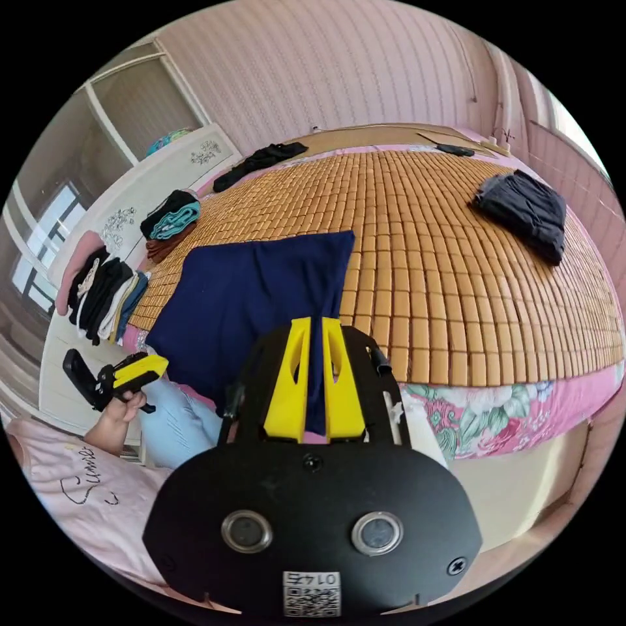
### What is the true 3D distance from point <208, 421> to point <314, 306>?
50.8 cm

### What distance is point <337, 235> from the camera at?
30.9 cm

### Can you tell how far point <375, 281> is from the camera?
26.9 cm

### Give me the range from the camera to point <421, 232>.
28.3 cm

